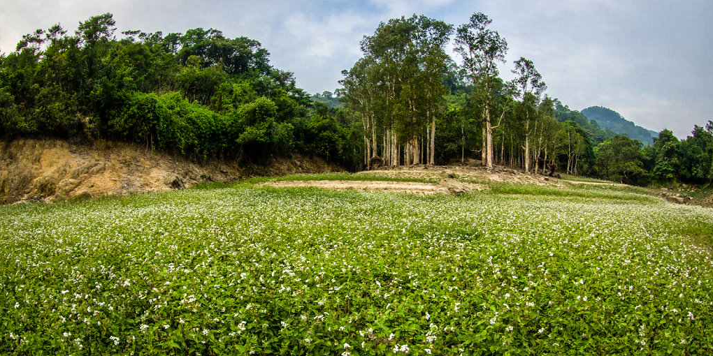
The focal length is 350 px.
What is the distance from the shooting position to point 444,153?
63843 mm

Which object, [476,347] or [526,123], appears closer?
[476,347]

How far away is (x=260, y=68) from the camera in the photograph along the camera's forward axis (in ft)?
192

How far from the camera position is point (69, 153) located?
22.7 metres

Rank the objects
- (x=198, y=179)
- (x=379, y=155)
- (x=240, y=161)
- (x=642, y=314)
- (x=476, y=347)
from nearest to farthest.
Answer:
1. (x=476, y=347)
2. (x=642, y=314)
3. (x=198, y=179)
4. (x=240, y=161)
5. (x=379, y=155)

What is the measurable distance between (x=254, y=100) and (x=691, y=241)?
35.9 m

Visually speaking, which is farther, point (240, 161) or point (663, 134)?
point (663, 134)

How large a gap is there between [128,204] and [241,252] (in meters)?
11.9

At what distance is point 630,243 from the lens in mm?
9648

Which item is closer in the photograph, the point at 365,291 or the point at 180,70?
the point at 365,291

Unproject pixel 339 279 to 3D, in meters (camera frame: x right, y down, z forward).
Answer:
(-0.31, 1.86, 6.38)

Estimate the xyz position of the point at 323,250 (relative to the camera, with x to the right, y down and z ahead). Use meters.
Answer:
(-0.74, 1.67, 8.01)

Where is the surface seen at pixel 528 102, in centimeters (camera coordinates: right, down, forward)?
(2231, -982, 4525)

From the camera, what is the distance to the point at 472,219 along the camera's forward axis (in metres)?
11.9

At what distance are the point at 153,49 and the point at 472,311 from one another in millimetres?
50565

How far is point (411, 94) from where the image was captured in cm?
3616

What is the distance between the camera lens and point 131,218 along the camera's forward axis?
12117 mm

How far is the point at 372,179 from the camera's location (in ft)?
90.0

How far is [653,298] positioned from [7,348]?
10.2 m

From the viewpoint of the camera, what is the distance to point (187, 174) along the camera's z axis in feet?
92.6

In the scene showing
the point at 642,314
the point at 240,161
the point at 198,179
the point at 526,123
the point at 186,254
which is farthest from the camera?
the point at 526,123

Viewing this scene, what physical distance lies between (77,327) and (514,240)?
29.1 feet

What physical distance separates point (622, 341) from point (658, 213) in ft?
50.1
